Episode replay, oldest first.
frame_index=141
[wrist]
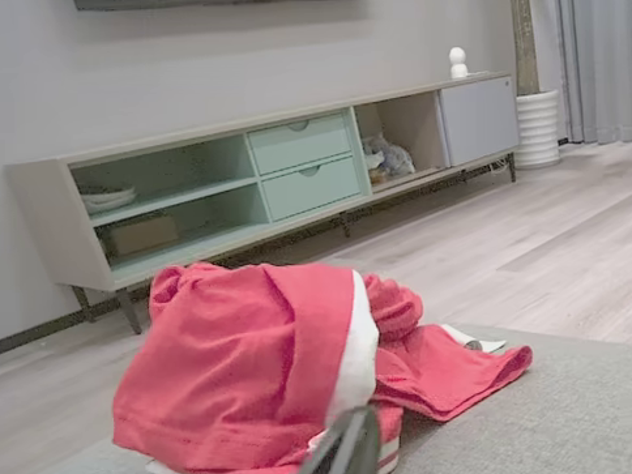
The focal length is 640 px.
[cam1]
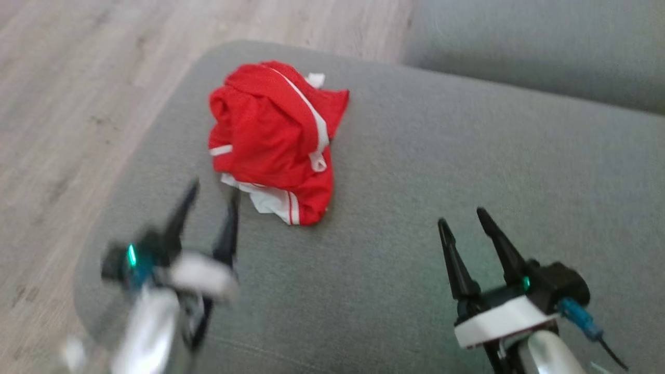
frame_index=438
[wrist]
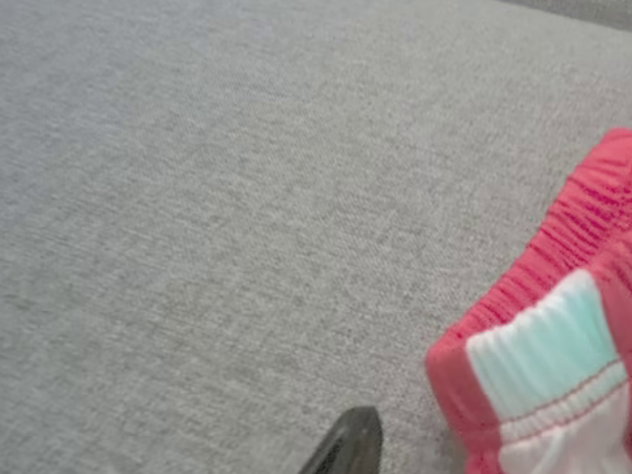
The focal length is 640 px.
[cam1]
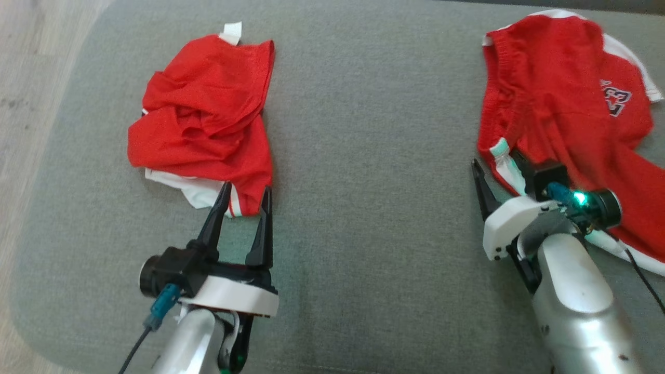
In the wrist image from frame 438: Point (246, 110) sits 0.7 feet from the camera.
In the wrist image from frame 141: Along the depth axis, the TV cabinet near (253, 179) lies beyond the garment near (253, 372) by 6.4 feet.
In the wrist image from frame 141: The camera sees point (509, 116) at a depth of 9.9 feet.
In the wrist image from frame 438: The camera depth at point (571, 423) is 0.3 feet.
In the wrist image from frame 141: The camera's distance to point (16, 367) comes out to 6.8 feet.
